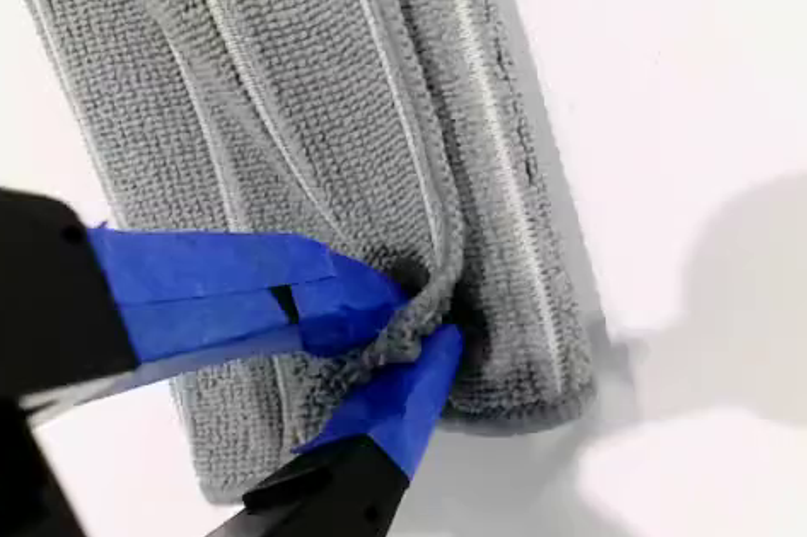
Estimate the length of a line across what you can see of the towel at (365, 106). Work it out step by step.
Physical size ≈ 9.2 cm
Edges: (101, 181), (528, 60)
Size in the image = √((528 - 101)² + (181 - 60)²) = 444 px
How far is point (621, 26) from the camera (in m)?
0.138
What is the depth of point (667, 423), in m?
0.147
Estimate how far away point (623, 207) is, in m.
0.142
